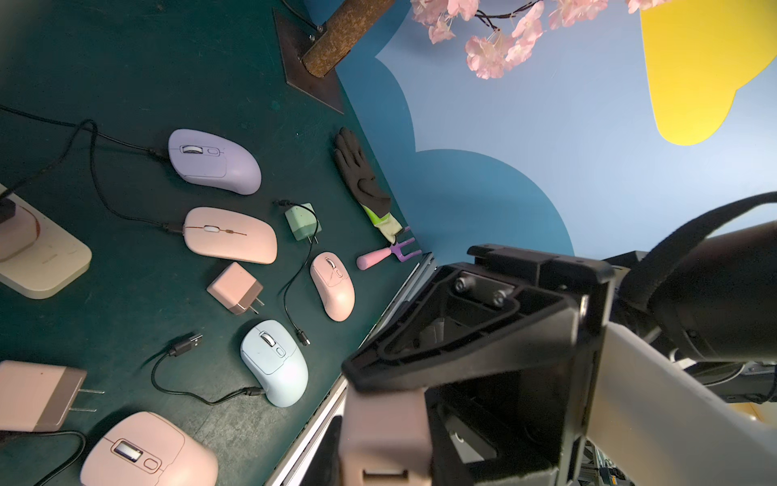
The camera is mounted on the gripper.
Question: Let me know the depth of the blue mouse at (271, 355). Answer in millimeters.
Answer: 323 millimeters

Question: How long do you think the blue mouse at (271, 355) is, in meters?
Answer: 0.102 meters

